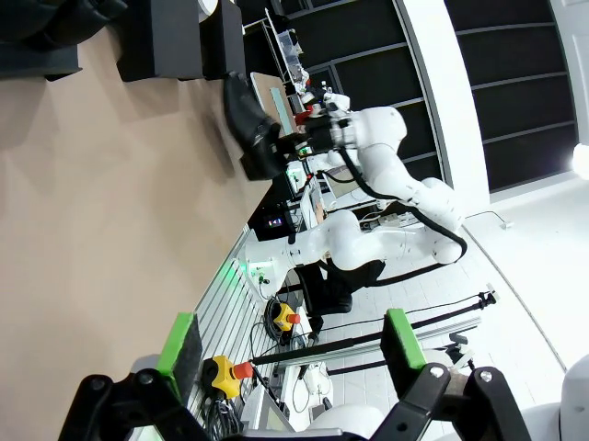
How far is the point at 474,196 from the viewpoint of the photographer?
372.1 cm

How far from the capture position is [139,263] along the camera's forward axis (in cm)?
41.1

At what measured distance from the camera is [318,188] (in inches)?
112.13

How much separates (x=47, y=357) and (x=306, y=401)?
104.0 cm

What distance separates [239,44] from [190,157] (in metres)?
0.492

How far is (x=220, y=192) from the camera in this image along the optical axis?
73.7 cm

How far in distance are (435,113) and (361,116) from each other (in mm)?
3404

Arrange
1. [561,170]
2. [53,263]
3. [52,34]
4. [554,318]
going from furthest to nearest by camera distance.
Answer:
[561,170] > [554,318] > [53,263] > [52,34]

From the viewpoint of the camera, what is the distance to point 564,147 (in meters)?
3.250

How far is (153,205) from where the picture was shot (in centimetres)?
47.5

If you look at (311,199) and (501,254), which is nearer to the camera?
(311,199)

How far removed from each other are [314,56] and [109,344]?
14.025ft

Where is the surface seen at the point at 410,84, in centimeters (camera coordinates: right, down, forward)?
(145.1, -175.6, 371.2)

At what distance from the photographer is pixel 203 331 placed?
74.7 cm

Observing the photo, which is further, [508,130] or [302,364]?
[508,130]

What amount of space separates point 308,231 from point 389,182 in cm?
40.4

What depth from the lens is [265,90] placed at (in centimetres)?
198.7

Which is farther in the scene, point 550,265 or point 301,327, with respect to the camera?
point 550,265

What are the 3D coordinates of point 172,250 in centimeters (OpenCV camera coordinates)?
(-18.9, 3.9, 49.6)

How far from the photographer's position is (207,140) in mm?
736

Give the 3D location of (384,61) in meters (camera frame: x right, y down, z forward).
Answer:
(1.119, -2.040, 3.690)

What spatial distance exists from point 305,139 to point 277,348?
766 millimetres

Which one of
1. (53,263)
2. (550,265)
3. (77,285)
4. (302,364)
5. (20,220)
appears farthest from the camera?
(550,265)
